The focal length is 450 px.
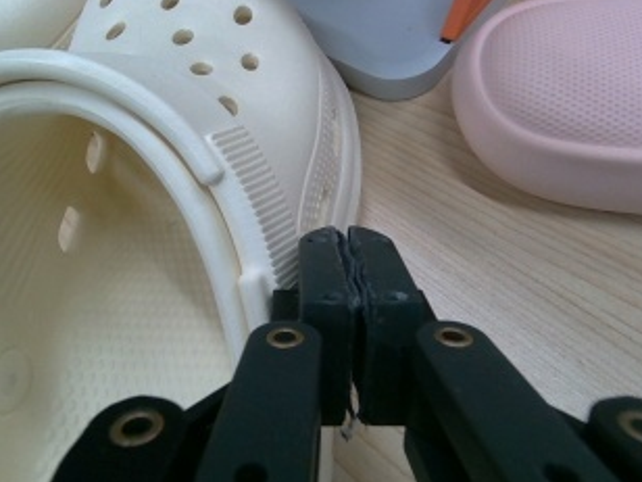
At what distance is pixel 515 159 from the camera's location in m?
0.158

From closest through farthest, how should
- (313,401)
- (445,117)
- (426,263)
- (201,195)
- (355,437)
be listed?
(313,401), (201,195), (355,437), (426,263), (445,117)

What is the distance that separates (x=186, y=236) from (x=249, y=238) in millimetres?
96

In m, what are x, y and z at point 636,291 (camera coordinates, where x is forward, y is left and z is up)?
(0.153, -0.105, -0.017)

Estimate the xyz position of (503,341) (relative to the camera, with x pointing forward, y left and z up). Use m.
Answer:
(0.152, -0.061, -0.033)

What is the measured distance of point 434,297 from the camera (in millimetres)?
161

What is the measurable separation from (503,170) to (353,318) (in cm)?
11.1

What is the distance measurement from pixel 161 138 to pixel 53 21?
0.463 feet

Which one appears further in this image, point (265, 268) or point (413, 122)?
point (413, 122)

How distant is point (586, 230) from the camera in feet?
0.537

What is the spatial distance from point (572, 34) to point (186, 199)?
147 millimetres

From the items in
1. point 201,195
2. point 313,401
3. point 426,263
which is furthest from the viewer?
point 426,263

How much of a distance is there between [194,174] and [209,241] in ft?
0.045

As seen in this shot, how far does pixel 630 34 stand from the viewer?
0.506 ft

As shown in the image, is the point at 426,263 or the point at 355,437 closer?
the point at 355,437

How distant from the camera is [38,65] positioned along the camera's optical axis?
0.278ft

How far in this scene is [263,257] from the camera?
0.092 meters

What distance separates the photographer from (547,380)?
0.145 meters

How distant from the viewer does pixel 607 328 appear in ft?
0.489

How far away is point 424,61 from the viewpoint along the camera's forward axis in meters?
0.192

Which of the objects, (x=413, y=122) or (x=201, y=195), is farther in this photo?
(x=413, y=122)

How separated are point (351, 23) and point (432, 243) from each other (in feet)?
0.365

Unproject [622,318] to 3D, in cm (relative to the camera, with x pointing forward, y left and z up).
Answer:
(15.0, -9.8, -2.5)
